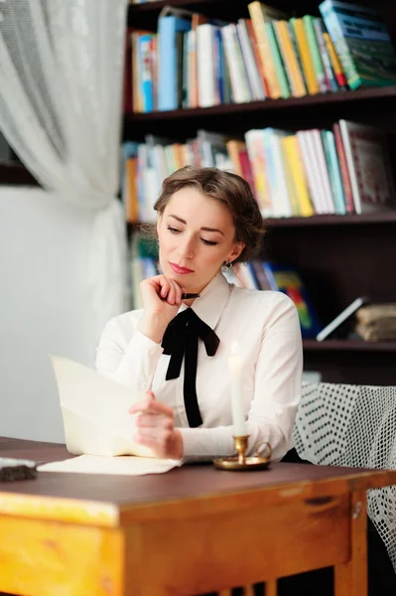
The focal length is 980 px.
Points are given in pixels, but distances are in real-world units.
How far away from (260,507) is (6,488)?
1.13ft

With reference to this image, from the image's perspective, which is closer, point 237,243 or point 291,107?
point 237,243

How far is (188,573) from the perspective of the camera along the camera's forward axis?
4.07 ft

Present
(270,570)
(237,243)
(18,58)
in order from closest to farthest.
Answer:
(270,570) < (237,243) < (18,58)

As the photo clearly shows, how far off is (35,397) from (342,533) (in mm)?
1788

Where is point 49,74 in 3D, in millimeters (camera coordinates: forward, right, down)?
(3082, -470, -707)

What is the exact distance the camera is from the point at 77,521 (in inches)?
46.1

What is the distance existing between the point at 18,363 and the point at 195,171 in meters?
1.21

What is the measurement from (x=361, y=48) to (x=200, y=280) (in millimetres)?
1313

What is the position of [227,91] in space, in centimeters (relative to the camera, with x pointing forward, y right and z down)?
(328, 10, -69)

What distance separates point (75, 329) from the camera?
3.31 m

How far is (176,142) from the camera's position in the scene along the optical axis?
11.9 feet

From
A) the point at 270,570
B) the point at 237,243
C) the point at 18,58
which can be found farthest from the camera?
the point at 18,58

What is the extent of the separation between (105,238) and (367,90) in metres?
1.00

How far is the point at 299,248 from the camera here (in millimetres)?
3412

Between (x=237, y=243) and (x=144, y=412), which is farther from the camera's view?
(x=237, y=243)

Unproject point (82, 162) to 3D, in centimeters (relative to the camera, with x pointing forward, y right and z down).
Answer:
(323, -38, -45)

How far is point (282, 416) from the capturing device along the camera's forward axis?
181cm

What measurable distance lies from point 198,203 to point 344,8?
52.2 inches

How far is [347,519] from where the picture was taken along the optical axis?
1.49m

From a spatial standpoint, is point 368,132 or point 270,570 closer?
point 270,570

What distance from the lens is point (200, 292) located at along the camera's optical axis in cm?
206

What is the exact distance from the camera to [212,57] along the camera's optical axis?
325 cm
